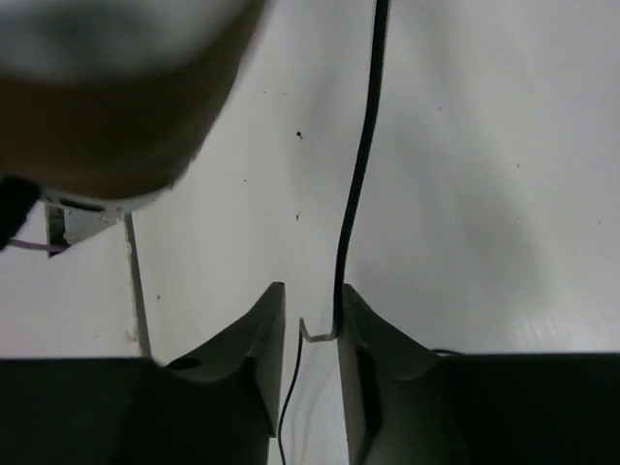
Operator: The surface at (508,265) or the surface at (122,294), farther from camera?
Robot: the surface at (122,294)
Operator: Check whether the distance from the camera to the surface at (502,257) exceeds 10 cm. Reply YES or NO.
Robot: YES
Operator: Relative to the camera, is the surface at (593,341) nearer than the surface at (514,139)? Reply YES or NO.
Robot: YES
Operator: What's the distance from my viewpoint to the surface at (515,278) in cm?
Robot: roughly 24.5 cm
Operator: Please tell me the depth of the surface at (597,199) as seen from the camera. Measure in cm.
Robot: roughly 23.3 cm
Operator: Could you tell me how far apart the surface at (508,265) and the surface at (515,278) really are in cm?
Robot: roughly 0.9 cm
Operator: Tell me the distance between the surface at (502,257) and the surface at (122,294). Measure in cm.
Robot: roughly 35.5 cm
